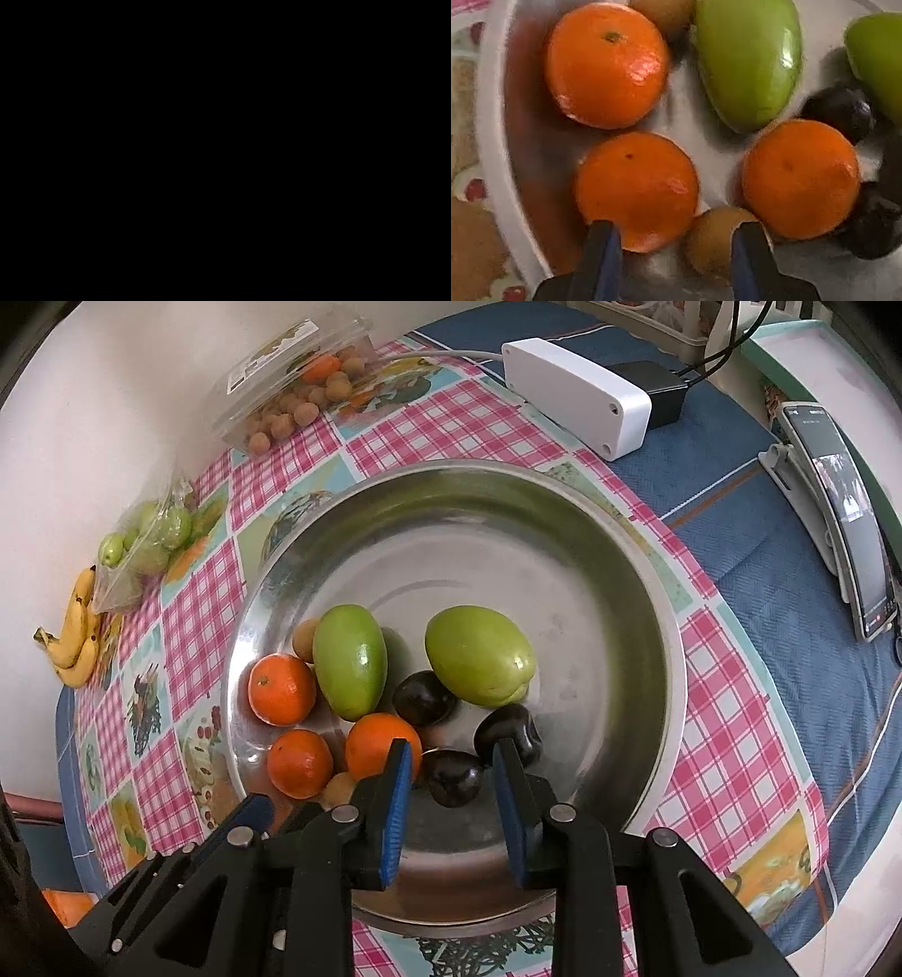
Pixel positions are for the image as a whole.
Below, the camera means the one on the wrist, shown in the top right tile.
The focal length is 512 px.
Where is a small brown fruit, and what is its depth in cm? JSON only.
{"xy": [717, 240], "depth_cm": 14.5}
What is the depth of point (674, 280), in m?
0.158
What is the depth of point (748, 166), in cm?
15.5
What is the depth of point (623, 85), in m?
0.151
